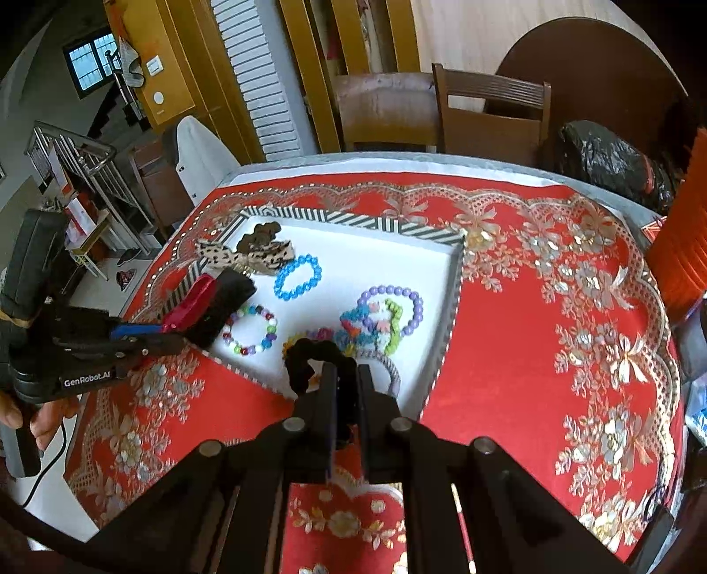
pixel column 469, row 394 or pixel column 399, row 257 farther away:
pixel column 399, row 257
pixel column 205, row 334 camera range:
29 centimetres
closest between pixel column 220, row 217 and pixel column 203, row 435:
pixel column 203, row 435
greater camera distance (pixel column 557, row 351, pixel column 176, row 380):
pixel column 176, row 380
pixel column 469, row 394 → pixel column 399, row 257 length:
18 centimetres
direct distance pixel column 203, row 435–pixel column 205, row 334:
12 centimetres
